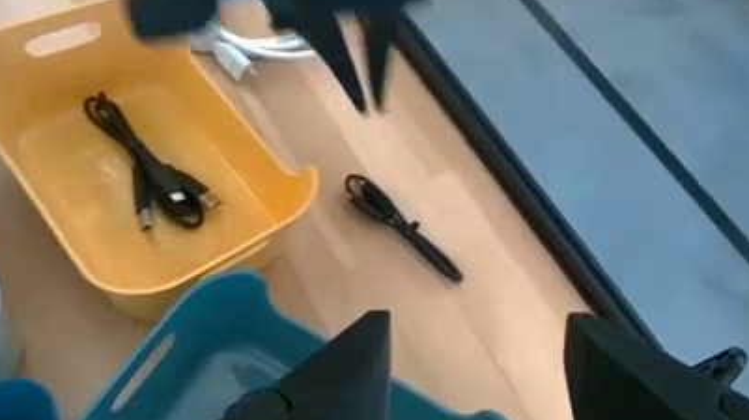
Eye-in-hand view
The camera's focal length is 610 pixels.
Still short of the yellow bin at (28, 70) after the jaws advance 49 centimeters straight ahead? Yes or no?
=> no
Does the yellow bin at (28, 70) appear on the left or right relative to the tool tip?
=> left
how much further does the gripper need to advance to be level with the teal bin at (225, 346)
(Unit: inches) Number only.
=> 9.1
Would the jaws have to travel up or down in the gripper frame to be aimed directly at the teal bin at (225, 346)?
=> down
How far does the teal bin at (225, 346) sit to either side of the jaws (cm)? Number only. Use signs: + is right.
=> -13.6
